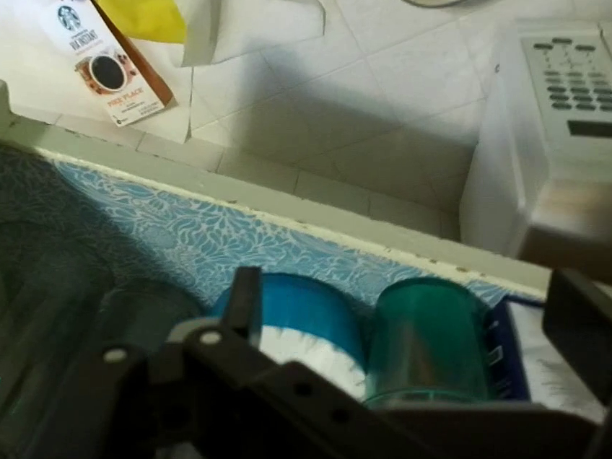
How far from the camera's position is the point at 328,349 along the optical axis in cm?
30.4

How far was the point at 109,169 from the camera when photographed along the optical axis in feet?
0.950

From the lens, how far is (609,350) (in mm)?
128

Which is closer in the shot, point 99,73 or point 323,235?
point 323,235

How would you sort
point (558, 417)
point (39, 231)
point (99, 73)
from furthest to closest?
point (99, 73), point (39, 231), point (558, 417)

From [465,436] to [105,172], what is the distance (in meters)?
0.252

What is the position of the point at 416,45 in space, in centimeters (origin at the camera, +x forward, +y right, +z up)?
(60.6, 12.5, 21.0)

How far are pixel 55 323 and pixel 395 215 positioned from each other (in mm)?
488

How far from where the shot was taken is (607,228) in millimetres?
447

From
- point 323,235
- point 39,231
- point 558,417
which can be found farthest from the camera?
point 39,231

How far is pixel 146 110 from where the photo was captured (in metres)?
0.721

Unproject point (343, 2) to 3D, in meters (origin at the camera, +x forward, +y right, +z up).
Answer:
(0.588, 0.041, 0.251)

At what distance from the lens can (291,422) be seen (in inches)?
3.29

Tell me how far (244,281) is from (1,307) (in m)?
0.259

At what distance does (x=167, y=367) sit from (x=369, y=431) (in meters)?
0.051

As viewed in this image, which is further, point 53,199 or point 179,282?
point 179,282

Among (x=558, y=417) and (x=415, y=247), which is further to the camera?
(x=415, y=247)

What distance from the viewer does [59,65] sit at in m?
0.687

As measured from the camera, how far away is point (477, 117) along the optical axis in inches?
25.83

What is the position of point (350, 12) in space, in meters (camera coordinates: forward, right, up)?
(0.594, 0.049, 0.242)

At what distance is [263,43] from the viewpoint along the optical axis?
63.7cm

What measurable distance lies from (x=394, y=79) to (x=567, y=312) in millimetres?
534

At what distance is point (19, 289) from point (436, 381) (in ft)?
0.895
